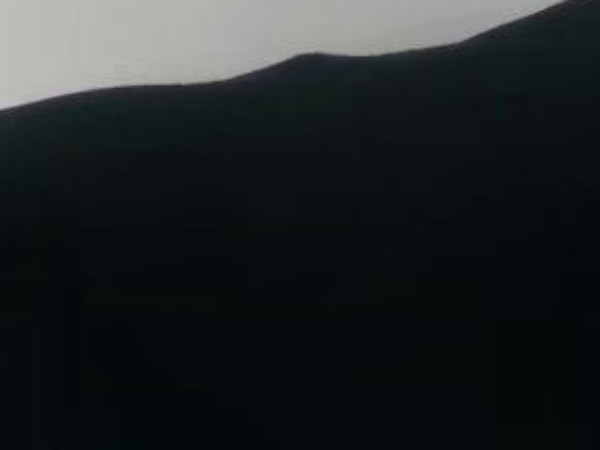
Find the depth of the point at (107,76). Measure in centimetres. 35.8 cm
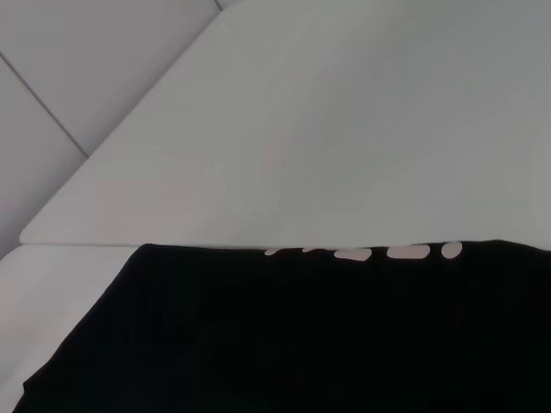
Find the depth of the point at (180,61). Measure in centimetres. 103.1 cm
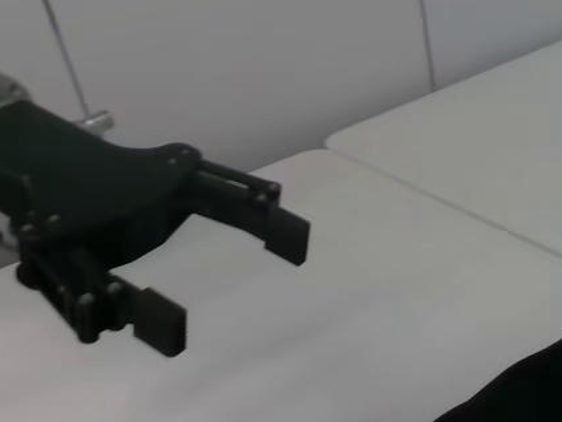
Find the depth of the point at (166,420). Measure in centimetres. 50.3 cm
